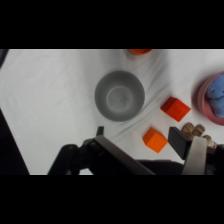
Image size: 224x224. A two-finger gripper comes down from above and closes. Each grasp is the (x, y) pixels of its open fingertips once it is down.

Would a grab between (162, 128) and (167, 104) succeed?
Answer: No

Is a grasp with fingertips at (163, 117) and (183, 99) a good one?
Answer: Yes

